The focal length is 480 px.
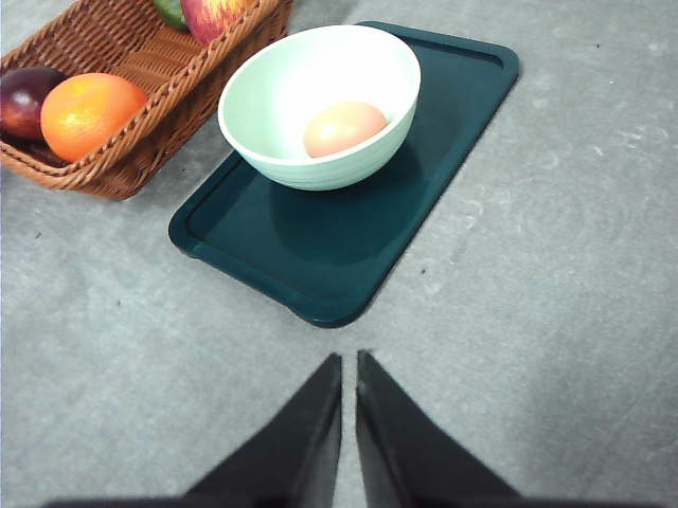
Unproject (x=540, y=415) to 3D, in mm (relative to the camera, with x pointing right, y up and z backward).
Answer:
(96, -81, -239)

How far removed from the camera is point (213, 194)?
1.175 feet

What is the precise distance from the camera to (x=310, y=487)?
0.074 meters

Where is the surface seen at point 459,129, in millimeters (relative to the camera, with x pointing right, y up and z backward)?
(80, 89, -347)

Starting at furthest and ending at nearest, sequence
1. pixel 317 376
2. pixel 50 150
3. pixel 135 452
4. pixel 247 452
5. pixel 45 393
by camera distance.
1. pixel 50 150
2. pixel 45 393
3. pixel 135 452
4. pixel 317 376
5. pixel 247 452

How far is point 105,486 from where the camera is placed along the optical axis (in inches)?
10.25

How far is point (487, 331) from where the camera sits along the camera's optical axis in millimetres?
267

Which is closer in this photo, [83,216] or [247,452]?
[247,452]

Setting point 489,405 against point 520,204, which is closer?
point 489,405

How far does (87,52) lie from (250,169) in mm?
234

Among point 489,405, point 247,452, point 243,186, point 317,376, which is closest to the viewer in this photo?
point 247,452

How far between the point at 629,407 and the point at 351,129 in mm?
218

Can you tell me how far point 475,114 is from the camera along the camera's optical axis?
0.348 m

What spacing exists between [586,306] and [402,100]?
170mm

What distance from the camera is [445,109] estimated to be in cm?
36.1

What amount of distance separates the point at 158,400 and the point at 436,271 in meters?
0.182

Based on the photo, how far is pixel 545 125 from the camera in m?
0.339

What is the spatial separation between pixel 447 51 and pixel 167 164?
9.74 inches

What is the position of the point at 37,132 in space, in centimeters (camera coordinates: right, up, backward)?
(-24.9, 9.6, -38.5)

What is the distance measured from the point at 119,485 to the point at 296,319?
12.9 cm

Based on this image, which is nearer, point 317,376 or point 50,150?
point 317,376

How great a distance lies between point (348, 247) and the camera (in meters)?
0.310

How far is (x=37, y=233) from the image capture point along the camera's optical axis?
1.235 ft
